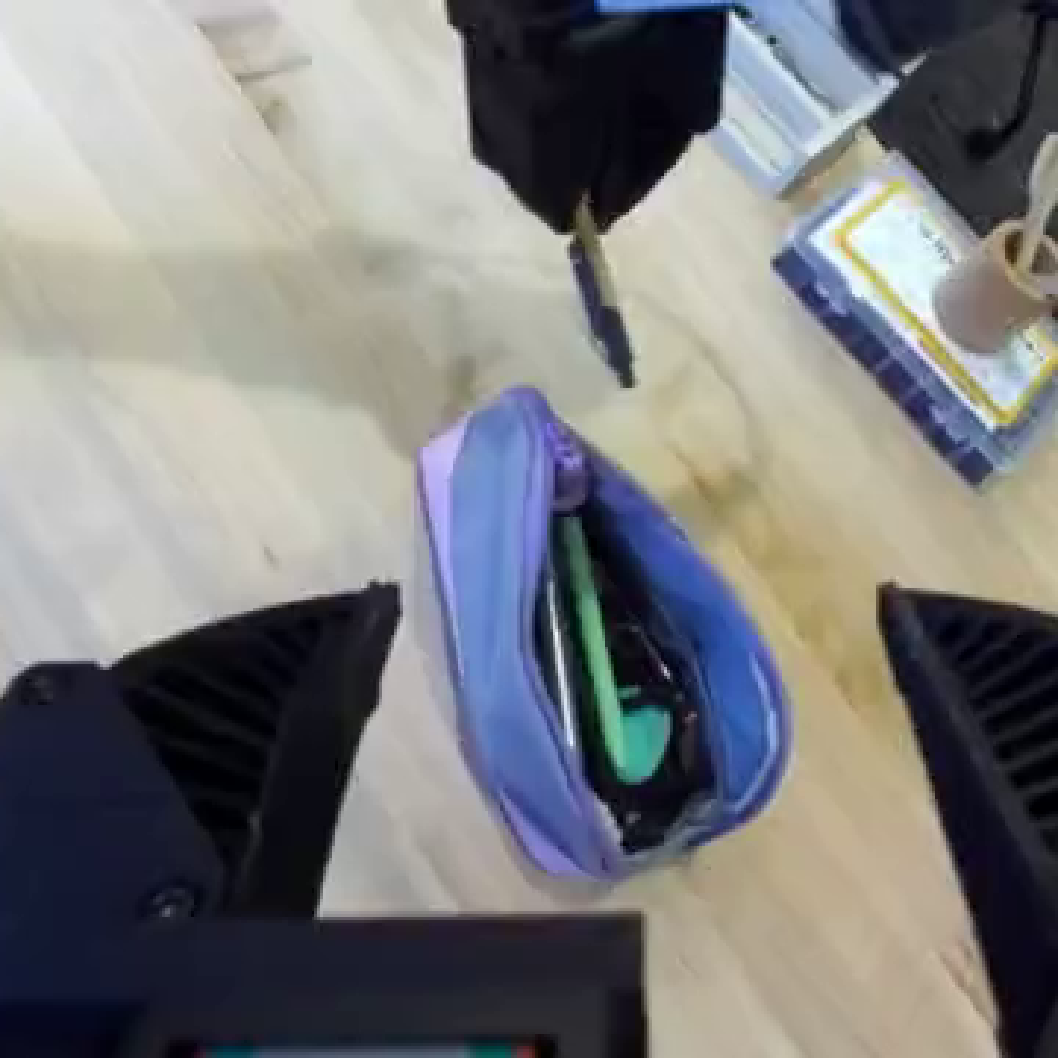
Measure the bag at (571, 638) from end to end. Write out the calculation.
Real span ≈ 21.7 cm
Opposite edges: (438, 437), (706, 840)
Span in the image = √((706 − 438)² + (840 − 437)²) = 484 px
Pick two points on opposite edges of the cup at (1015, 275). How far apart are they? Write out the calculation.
Real span ≈ 8.1 cm
Opposite edges: (953, 338), (1053, 238)
Span in the image = √((1053 − 953)² + (338 − 238)²) = 141 px
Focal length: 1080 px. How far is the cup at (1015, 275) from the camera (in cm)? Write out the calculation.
Distance = focal length × real span / span in the image = 1080 × 8.1 / 141 = 62.0 cm
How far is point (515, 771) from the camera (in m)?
0.431
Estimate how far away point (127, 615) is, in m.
0.432
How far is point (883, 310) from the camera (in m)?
0.643
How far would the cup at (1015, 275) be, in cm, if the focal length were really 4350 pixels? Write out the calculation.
Distance = focal length × real span / span in the image = 4350 × 8.1 / 141 = 249.9 cm
